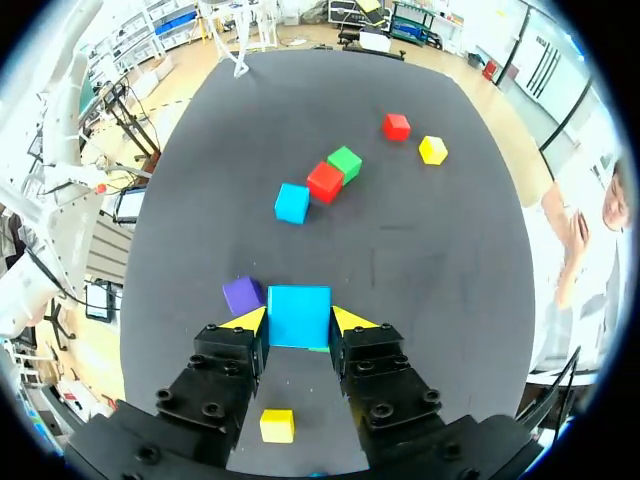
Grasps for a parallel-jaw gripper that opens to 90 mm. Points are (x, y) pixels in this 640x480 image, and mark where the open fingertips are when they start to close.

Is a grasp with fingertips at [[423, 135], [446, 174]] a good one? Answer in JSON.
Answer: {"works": true}

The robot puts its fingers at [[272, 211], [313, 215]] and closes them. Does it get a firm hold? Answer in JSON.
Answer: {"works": true}

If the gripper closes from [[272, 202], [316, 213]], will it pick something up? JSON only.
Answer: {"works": true}

